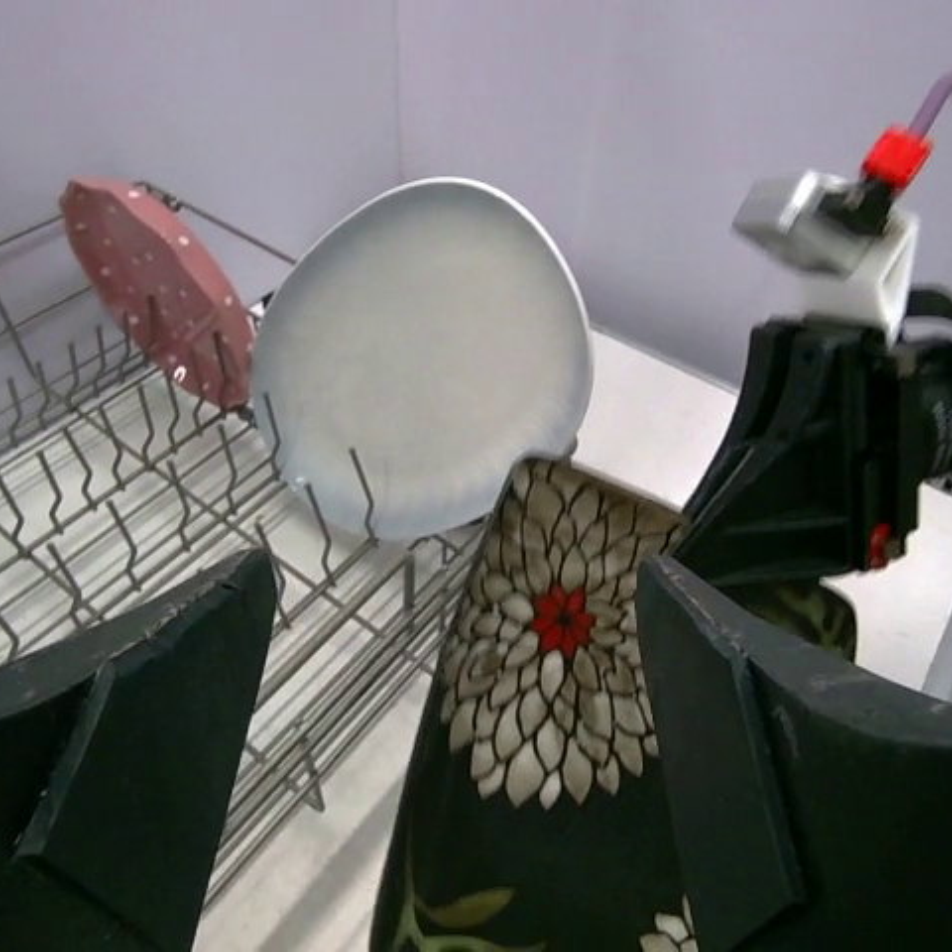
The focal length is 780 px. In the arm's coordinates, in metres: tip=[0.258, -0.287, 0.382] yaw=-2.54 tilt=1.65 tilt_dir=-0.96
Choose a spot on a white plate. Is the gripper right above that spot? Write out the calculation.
White plate: at (425, 338)
Going straight down, the gripper lands at: (438, 840)
Error right in the picture ≈ -0.022 m
Error up in the picture ≈ 0.309 m
Picture right, in the arm's axes = (cos(yaw), sin(yaw)) = (cos(-2.54), sin(-2.54)) = (-0.824, -0.566)
Picture up, in the arm's axes = (-sin(yaw), cos(yaw)) = (0.566, -0.824)
Move = error right * picture right + error up * picture up = -0.022 * (-0.824, -0.566) + 0.309 * (0.566, -0.824) = (0.193, -0.242) m
Target = tip + move = (0.258, -0.287) + (0.193, -0.242) = (0.451, -0.529) m
Distance to move = sqrt(0.193^2 + (-0.242)^2) = 0.310 m
Lined up (within 0.02 m)? 0.310 >= 0.02, so no
